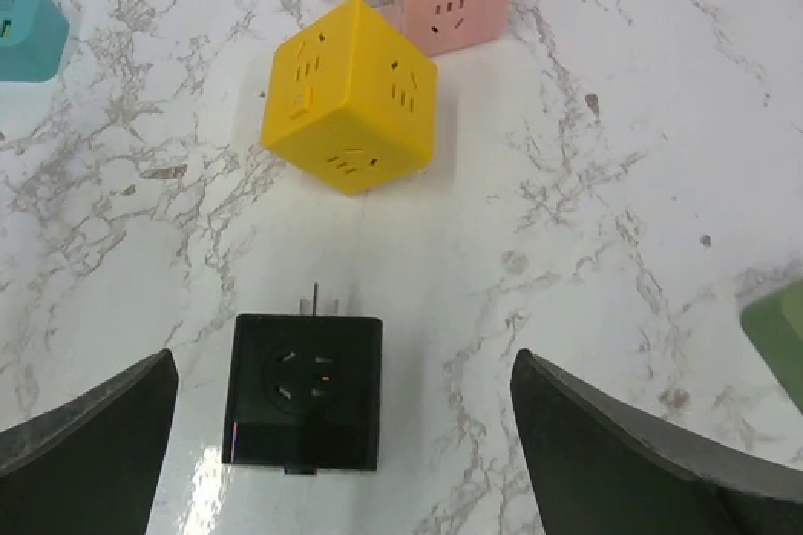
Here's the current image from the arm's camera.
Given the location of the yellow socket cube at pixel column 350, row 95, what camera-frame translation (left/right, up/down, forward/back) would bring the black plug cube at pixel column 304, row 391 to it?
right 1.7 cm / up 11.7 cm / forward 1.8 cm
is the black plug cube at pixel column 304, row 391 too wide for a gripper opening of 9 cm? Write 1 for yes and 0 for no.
0
